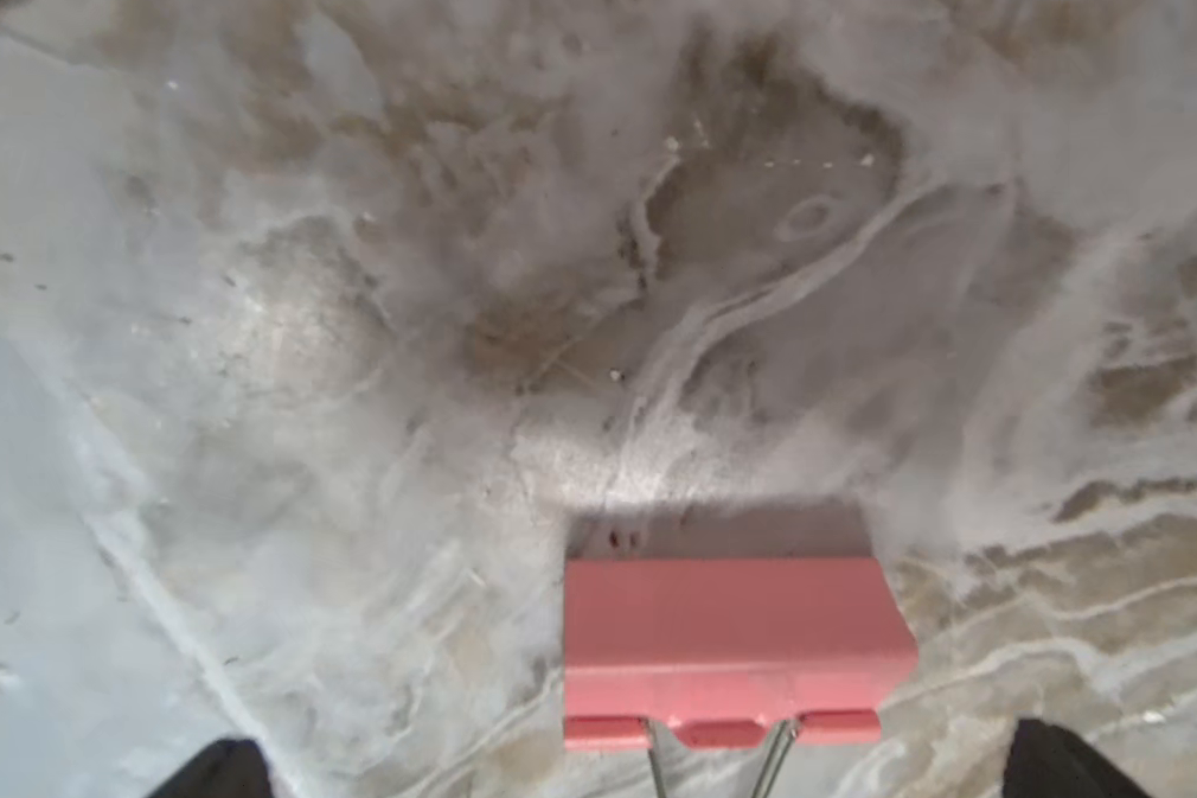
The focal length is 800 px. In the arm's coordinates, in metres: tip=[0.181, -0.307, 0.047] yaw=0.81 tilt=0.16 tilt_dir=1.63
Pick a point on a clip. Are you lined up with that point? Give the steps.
Clip: pixel (727, 646)
Where the gripper would land: (622, 634)
Gap right in the image ≈ 0.016 m
Gap up in the image ≈ -0.002 m
Image right, in the arm's axes = (cos(yaw), sin(yaw)) = (cos(0.81), sin(0.81)) = (0.689, 0.724)
Image up, in the arm's axes = (-sin(yaw), cos(yaw)) = (-0.724, 0.689)
Move = gap right × image right + gap up × image up = 0.016 × (0.689, 0.724) + (-0.002) × (-0.724, 0.689) = (0.012, 0.010) m
Target = tip + move = (0.181, -0.307) + (0.012, 0.010) = (0.193, -0.297) m
Length of the move = √(0.012² + 0.010²) = 0.016 m
Lined up (within 0.02 m)? 0.016 < 0.02, so yes
